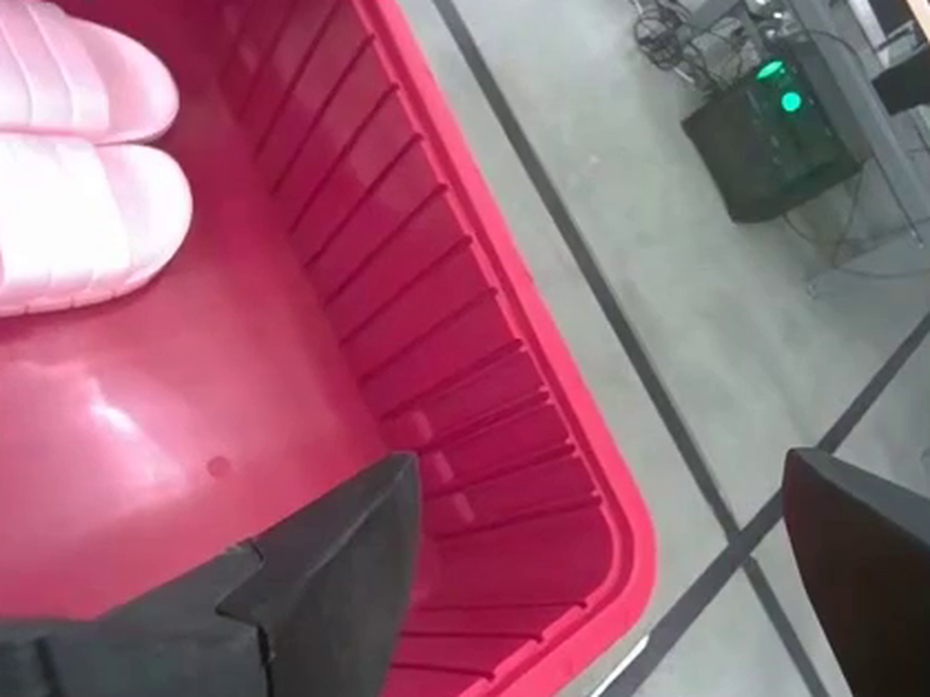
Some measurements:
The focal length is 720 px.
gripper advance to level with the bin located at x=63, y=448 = 27.9 cm
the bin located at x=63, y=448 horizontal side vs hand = Left
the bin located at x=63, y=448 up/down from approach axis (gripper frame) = Down 14.6 cm
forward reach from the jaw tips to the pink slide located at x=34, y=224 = 30.2 cm
